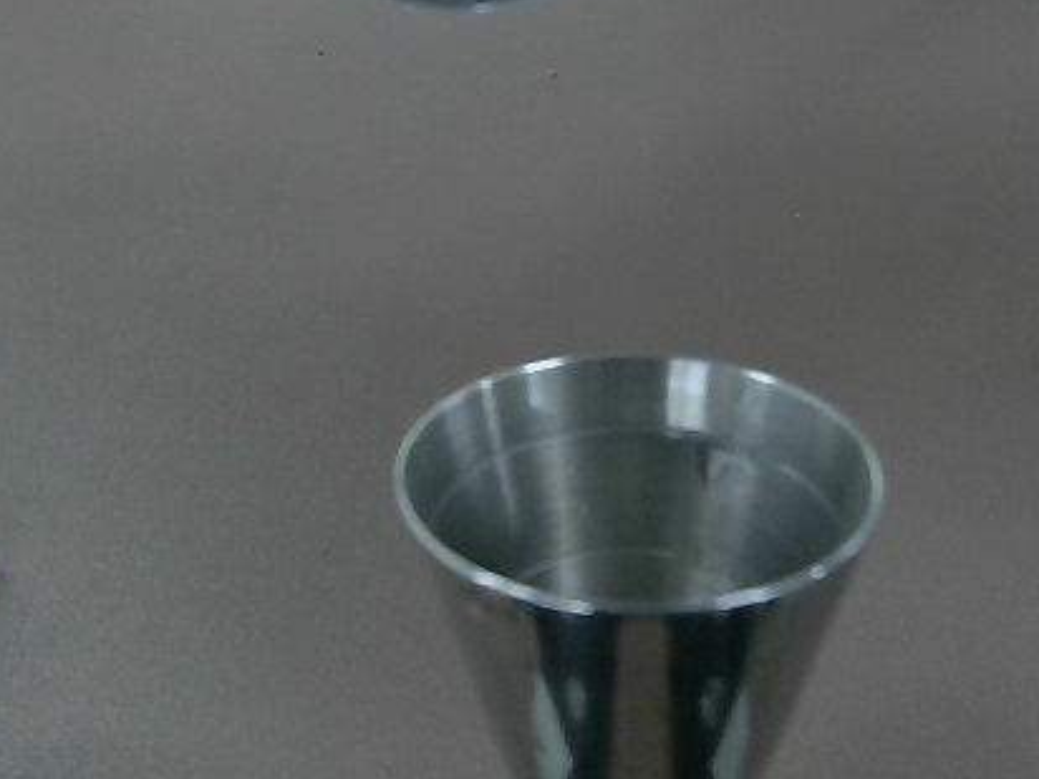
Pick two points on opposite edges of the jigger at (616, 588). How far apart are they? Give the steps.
Physical size ≈ 3.8 cm
Edges: (442, 588), (841, 588)
Size in pixels = 841 - 442 = 399 px
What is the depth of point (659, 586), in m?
0.14
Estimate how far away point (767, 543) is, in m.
0.14
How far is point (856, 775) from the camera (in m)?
0.26
